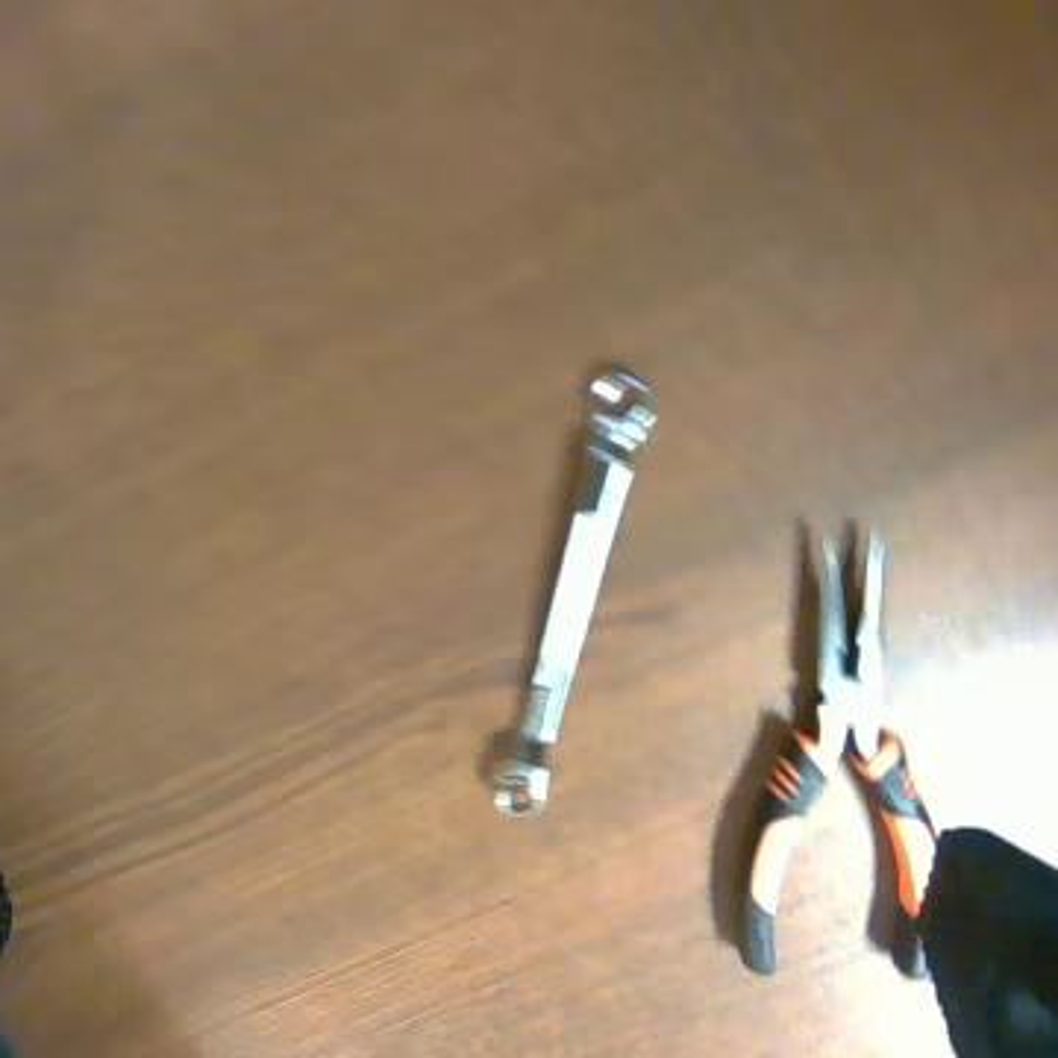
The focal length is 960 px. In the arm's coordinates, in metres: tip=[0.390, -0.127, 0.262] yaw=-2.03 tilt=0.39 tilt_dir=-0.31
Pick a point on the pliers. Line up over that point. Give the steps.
Pliers: pixel (844, 736)
Where the gripper would land: (509, 590)
Offset right in the picture ≈ 0.125 m
Offset up in the picture ≈ -0.053 m
Picture right, in the arm's axes = (cos(yaw), sin(yaw)) = (cos(-2.03), sin(-2.03)) = (-0.443, -0.896)
Picture up, in the arm's axes = (-sin(yaw), cos(yaw)) = (0.896, -0.443)
Move = offset right × picture right + offset up × picture up = 0.125 × (-0.443, -0.896) + (-0.053) × (0.896, -0.443) = (-0.103, -0.089) m
Target = tip + move = (0.390, -0.127) + (-0.103, -0.089) = (0.287, -0.216) m
Distance to move = √((-0.103)² + (-0.089)²) = 0.136 m
Lined up before moving (within 0.02 m)? 0.136 ≥ 0.02, so no
